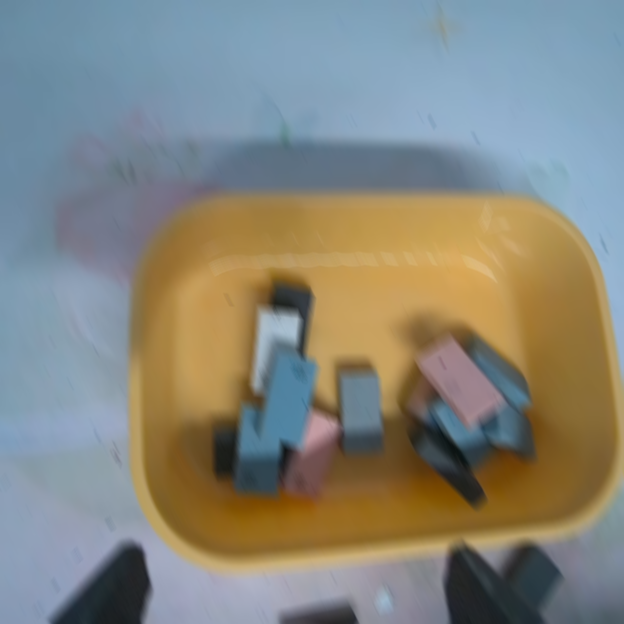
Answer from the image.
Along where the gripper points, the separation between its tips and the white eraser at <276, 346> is 134 millimeters.
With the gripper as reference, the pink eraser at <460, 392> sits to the right.
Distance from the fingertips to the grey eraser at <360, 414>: 154 millimeters.
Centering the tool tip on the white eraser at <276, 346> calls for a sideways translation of 14 millimeters left.
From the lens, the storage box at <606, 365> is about 215 millimeters away.
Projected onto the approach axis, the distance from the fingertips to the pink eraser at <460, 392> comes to 121 millimeters.
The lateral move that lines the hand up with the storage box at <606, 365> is 159 millimeters right.
